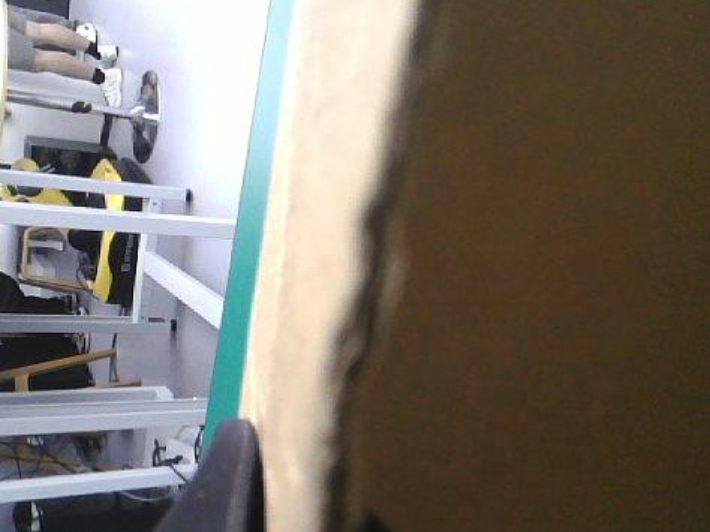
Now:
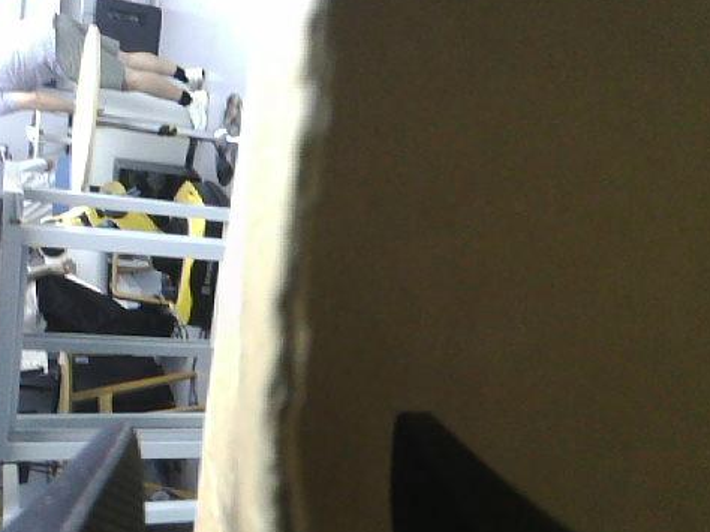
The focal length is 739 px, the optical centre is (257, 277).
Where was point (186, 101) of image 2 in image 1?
[99, 79]
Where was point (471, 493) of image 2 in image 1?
on the gripper
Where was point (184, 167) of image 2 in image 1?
[100, 144]
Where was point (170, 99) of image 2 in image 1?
[81, 78]
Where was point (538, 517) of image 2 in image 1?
on the gripper
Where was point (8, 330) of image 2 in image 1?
out of view
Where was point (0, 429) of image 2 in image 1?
out of view
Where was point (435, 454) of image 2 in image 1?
on the gripper
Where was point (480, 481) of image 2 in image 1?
on the gripper
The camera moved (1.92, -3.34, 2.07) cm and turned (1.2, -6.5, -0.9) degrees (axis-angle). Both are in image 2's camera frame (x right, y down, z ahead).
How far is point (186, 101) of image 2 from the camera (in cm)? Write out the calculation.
Match in image 1: (99, 79)
Lens distortion: small
With the camera's turn undone = (99, 79) rotated by (-1.2, 6.5, 0.9) degrees = (188, 97)
Disparity in y = 97 − 101 = -4 px, too small to triangulate
Depth ≈ 394.6 cm
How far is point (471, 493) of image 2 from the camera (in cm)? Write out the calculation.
Match in image 1: it moves with the camera, so can't triangulate
Depth ≈ 9.0 cm
